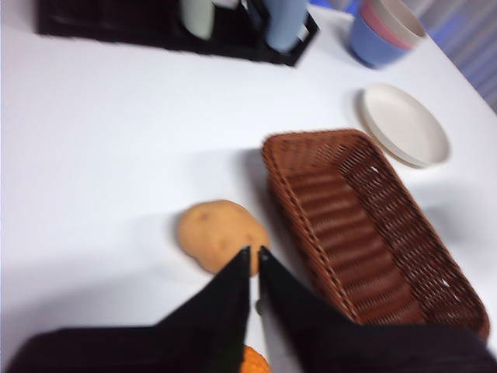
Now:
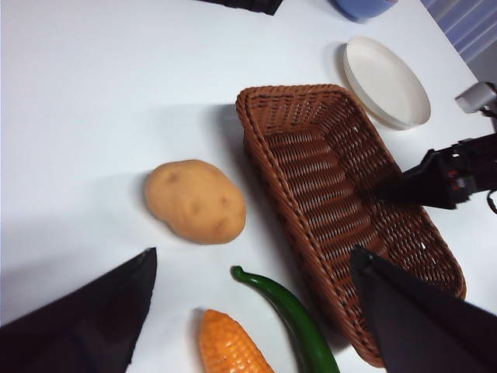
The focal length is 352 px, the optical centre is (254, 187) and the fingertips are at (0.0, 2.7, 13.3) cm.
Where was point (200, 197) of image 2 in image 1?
[228, 234]
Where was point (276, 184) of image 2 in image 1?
[297, 222]
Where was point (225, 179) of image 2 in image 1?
[250, 217]
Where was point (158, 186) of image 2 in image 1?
[190, 225]
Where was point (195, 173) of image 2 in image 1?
[223, 212]
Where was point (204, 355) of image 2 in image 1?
out of view
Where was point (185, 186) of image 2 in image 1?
[214, 224]
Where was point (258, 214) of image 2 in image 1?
[281, 250]
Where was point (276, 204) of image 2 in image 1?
[298, 241]
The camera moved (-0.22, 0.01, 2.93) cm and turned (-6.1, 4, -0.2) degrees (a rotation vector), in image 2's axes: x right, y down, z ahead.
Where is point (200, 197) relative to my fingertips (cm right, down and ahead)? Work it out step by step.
Match in image 1: (228, 234)
Lens distortion: small
Corrected for the turn = (228, 234) rotated by (6.1, -4, 0.2) degrees = (203, 196)
Shift in x = 203 - 200 = 3 px, too small to triangulate
Depth ~ 29.4 cm
Right of the camera = (x - centre x) * depth / focal length = (200 - 254) * 29.4 / 352 = -4.5 cm
Down from the camera = (y - centre y) * depth / focal length = (197 - 187) * 29.4 / 352 = 0.8 cm
Offset = (right, down, depth) - fingertips = (-4.5, 0.8, 29.4) - (0.0, 2.7, 13.3) = (-4.5, -1.9, 16.1) cm
If I closed now, would that point be between the fingertips? no
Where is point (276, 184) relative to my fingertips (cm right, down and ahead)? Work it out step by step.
Match in image 1: (297, 222)
Lens distortion: small
Corrected for the turn = (297, 222) rotated by (6.1, -4, 0.2) degrees = (272, 184)
Shift in x = 272 - 276 = -4 px, too small to triangulate
Depth ~ 32.9 cm
Right of the camera = (x - centre x) * depth / focal length = (276 - 254) * 32.9 / 352 = 2.1 cm
Down from the camera = (y - centre y) * depth / focal length = (184 - 187) * 32.9 / 352 = -0.3 cm
Offset = (right, down, depth) - fingertips = (2.1, -0.3, 32.9) - (0.0, 2.7, 13.3) = (2.1, -3.0, 19.6) cm
If I closed now, would that point be between the fingertips? no
